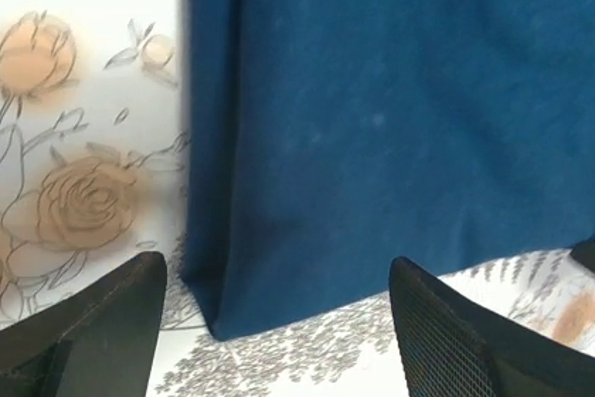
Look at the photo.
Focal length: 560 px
**Question:** Find the left/right offset of the blue cloth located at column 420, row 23 relative to the tips of the gripper.
A. right: 43 mm B. left: 43 mm
**Answer:** A

**Question:** After a 35 mm push forward along its pointing axis, is the end effector still shy of the blue cloth?
A. No B. Yes
**Answer:** B

